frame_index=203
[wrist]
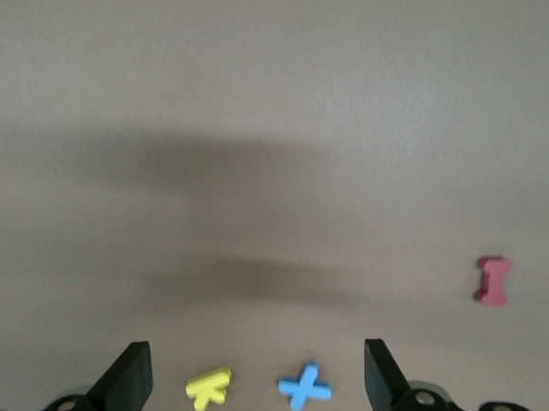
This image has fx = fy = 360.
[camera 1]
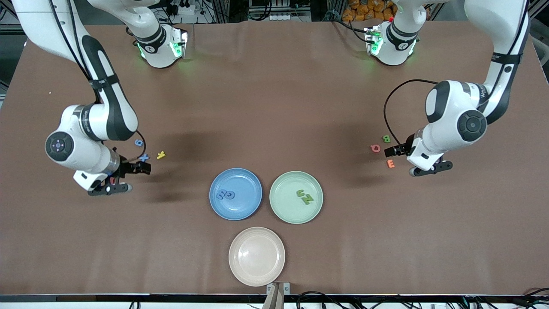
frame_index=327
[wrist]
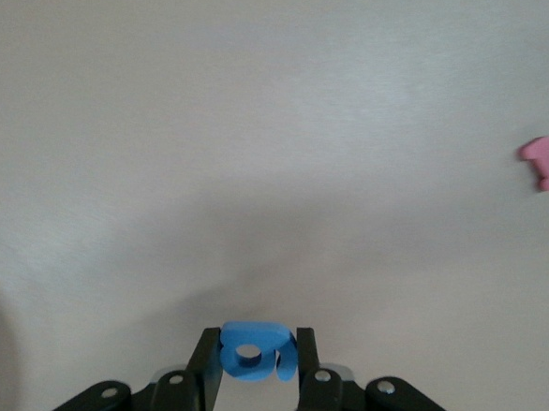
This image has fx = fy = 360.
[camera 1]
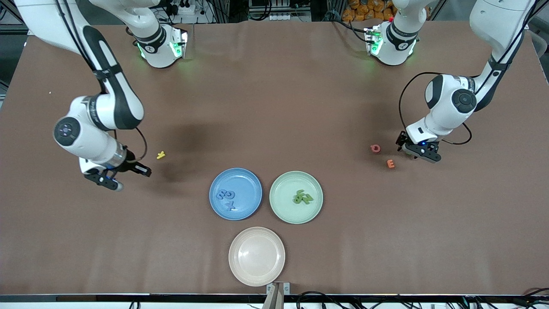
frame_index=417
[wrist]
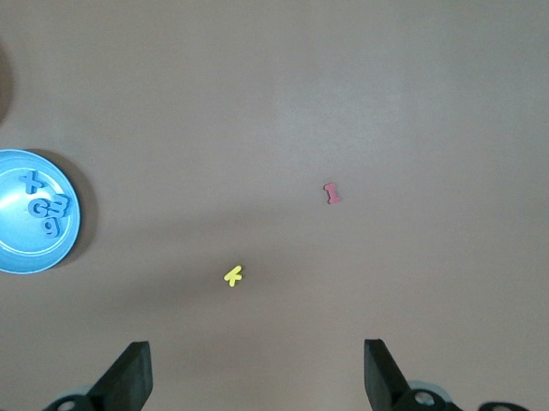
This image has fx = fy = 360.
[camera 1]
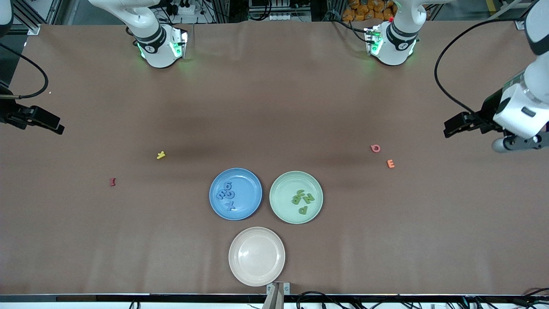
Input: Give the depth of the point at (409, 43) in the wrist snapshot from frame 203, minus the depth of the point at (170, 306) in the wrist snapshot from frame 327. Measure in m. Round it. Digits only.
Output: -0.04
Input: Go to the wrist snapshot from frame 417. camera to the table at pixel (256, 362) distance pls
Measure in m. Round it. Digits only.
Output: 0.62
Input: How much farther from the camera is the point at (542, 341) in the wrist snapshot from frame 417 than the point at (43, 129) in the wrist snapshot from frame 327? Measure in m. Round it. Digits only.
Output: 0.37
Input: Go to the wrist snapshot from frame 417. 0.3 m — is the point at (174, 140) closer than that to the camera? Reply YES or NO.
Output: NO
